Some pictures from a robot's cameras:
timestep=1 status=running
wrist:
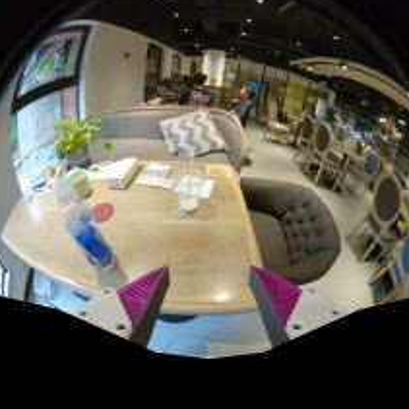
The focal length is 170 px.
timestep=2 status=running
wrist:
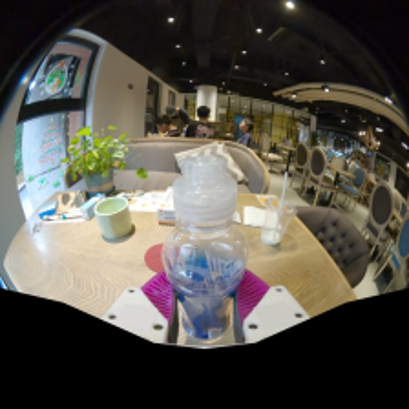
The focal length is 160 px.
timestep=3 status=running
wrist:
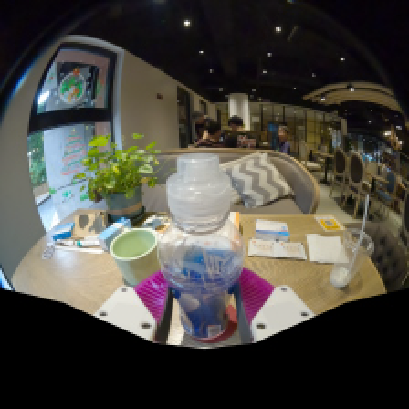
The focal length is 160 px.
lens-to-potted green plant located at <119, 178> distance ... 16 in
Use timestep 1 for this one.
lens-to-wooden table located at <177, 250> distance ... 16 in
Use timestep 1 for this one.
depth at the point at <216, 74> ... 159 in
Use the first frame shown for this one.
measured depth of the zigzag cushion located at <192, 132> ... 51 in
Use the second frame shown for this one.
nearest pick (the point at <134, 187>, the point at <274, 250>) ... the point at <274, 250>
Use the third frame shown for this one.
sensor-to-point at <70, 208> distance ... 42 in
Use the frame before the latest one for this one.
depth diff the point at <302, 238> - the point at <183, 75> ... -126 in
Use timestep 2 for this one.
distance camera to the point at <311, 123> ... 194 in
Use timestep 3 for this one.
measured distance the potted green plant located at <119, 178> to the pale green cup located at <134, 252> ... 9 in
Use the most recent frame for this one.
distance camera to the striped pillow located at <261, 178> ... 44 in
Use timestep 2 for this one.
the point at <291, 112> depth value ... 203 in
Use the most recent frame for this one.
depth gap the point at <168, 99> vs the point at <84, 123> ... 61 in
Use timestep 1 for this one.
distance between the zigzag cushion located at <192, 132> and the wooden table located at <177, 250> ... 45 in
